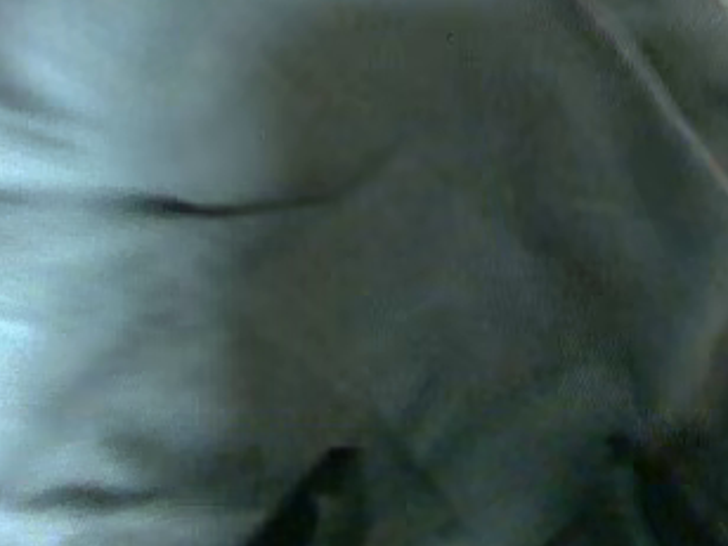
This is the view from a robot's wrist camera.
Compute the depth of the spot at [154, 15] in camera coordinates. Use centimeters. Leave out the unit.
12.7
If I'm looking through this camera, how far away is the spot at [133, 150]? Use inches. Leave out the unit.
5.1
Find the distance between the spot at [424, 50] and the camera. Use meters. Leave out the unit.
0.120
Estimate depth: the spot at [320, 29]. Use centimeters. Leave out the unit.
12.3
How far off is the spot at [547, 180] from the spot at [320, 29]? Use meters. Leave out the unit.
0.044
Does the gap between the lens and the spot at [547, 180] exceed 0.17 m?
no
